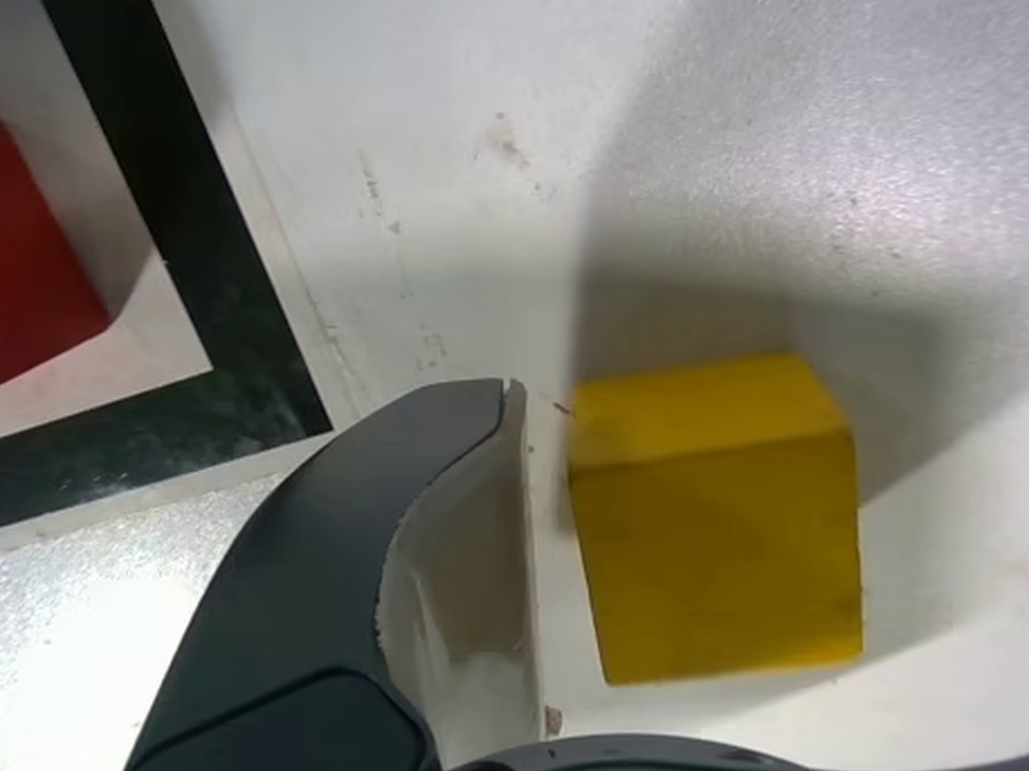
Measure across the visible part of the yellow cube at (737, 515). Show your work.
Actual span ~ 3.8 cm
Edges: (579, 531), (856, 504)
Apparent span = sqrt((856 - 579)**2 + (531 - 504)**2) = 278 px
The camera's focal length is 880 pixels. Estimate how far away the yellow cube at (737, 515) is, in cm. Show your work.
Distance from the camera = focal length * actual span / apparent span = 880 * 3.8 / 278 = 12.0 cm
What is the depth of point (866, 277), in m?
0.15
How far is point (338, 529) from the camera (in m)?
0.09
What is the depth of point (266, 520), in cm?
8.9
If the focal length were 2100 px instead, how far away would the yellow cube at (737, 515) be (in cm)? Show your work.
Distance from the camera = focal length * actual span / apparent span = 2100 * 3.8 / 278 = 28.7 cm
